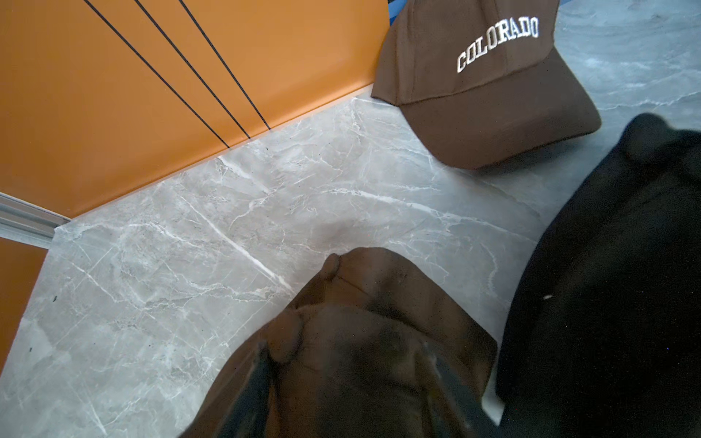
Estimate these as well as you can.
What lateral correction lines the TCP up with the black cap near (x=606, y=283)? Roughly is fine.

right: 0.11 meters

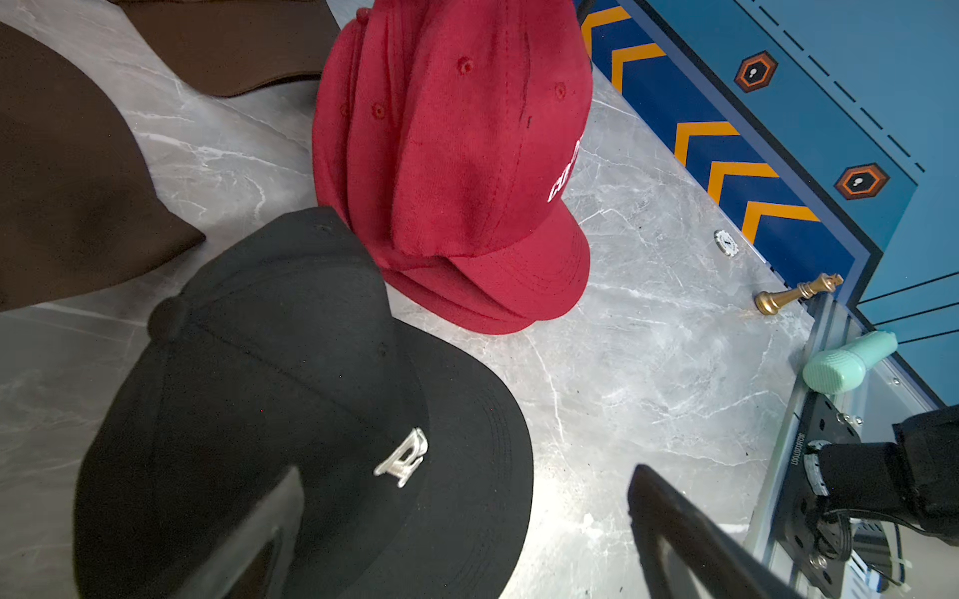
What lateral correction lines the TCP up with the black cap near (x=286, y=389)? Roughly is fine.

left: 0.07 meters

